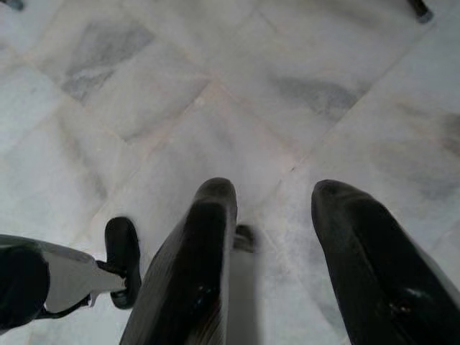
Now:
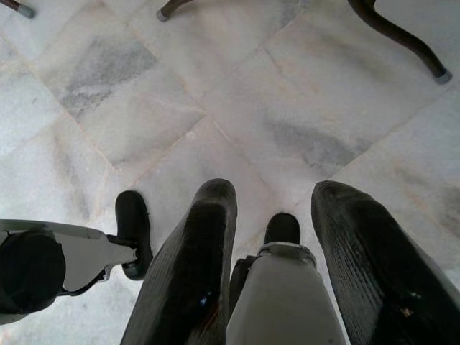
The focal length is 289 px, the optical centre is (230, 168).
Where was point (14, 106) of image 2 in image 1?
[12, 98]
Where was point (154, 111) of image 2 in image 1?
[160, 83]
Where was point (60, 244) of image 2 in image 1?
moved
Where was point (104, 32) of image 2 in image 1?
[98, 15]
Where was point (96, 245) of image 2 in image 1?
moved
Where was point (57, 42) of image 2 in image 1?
[50, 30]
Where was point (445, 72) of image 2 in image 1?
[427, 11]
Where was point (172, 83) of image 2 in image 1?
[173, 55]
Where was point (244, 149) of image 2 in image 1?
[253, 106]
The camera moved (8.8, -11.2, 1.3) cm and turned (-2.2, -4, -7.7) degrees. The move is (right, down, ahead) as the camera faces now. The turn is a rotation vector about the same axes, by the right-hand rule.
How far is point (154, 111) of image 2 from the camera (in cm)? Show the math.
Match in image 1: (160, 83)
Lens distortion: small
Without the rotation = (160, 83) rotated by (2.2, 4, 7.7) degrees = (193, 65)
Shift in y = 65 - 111 = -46 px
Pixels from centre = 65 - 168 = -103 px
Depth = (focal length × move down - pixels from centre × move ahead) / shift = (289 × (-11.2) - (-103) × 1.3) / (-46) = (-3236.8 - (-133.9)) / (-46) = -3102.9 / (-46) = 67.5 cm
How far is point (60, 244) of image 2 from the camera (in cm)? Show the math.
Match in image 1: it moved, so can't triangulate
Estimated depth ≈ 34.7 cm
